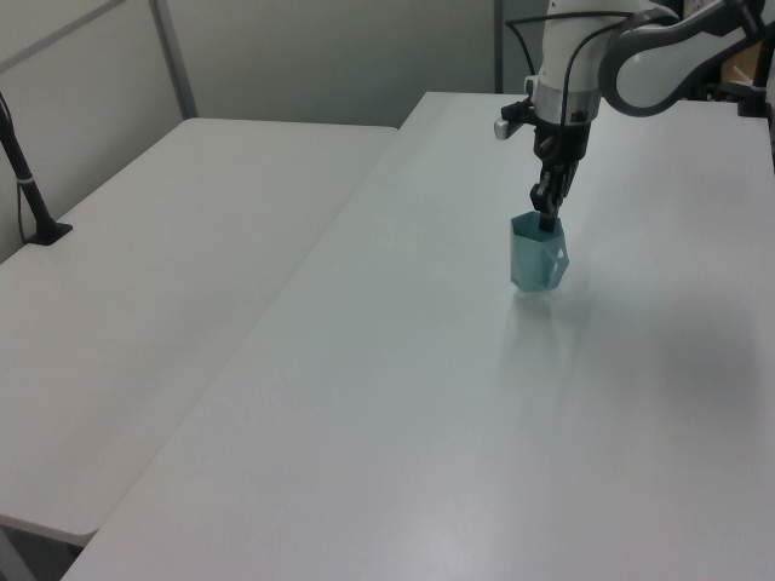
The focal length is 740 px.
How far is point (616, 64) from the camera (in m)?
0.860
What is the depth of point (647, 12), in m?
0.916
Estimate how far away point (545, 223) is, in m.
1.127
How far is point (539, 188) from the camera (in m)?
1.049
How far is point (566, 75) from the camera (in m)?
0.962
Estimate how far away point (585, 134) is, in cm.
102.5
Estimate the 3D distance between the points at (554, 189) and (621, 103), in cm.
22.0
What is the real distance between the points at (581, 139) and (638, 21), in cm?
17.6
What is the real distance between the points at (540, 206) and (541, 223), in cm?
4.2
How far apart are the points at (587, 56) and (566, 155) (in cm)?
14.3
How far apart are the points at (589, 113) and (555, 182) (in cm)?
11.3
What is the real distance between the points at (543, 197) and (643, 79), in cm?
24.6
